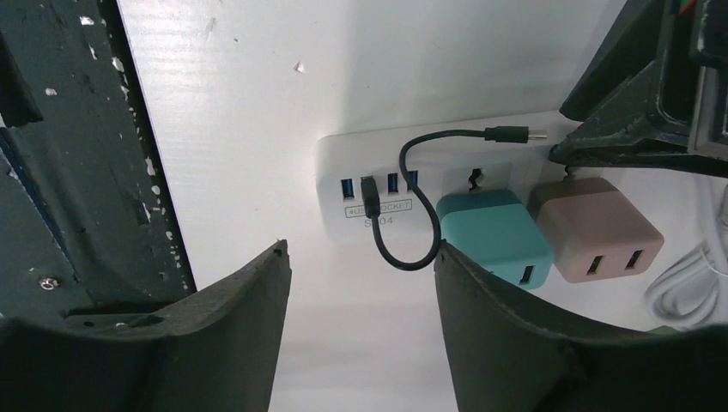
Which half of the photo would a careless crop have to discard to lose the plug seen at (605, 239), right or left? Right.
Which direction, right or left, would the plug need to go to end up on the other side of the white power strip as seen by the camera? Left.
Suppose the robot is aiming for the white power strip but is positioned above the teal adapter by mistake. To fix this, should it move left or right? Left.
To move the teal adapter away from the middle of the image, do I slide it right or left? Right.
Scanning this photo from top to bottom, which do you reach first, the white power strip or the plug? The white power strip.
